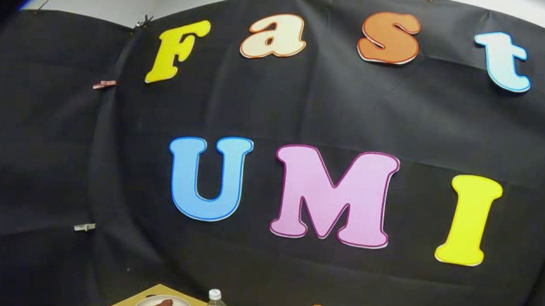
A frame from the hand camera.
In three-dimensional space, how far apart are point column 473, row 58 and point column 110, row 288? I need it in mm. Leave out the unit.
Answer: 1700
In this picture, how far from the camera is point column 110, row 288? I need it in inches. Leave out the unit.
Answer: 38
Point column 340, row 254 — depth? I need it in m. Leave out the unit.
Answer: 0.76
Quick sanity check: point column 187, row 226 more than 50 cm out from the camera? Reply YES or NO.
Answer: YES
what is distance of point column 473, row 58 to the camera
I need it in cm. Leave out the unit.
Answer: 71
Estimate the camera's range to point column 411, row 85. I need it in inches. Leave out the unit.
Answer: 30
